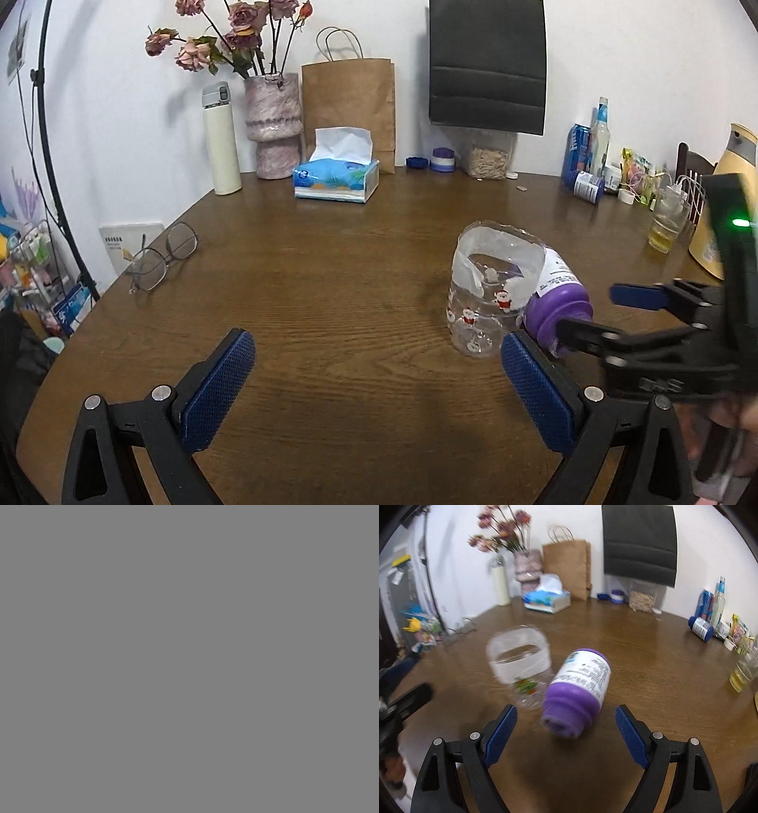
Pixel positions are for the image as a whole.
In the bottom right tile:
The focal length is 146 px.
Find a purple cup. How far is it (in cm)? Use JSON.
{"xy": [578, 692], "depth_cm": 13.8}
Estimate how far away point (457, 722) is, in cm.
16.8
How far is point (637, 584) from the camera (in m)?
0.42
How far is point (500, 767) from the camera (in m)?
0.13
